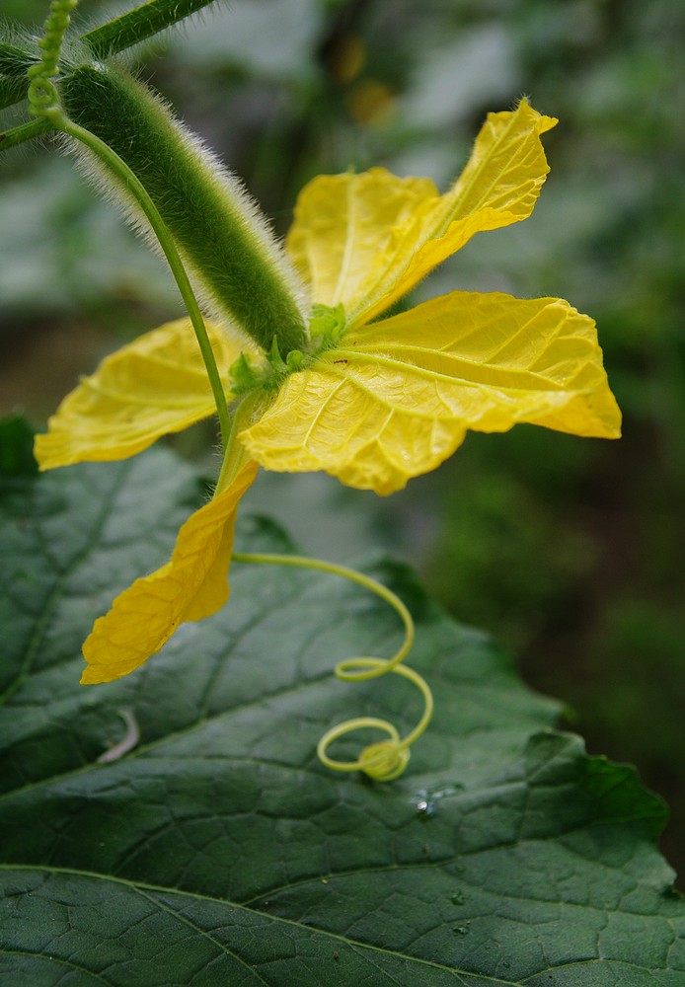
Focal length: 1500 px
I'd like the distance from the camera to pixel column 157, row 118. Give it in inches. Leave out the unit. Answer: 8.5
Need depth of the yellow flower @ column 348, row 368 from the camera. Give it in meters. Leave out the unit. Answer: 0.215
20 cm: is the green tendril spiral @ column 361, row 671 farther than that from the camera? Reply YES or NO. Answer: YES
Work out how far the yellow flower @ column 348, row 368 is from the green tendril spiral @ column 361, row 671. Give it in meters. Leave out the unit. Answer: 0.066
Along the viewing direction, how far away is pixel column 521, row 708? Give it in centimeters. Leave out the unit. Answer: 26.0
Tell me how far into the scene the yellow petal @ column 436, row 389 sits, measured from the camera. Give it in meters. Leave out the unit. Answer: 0.203
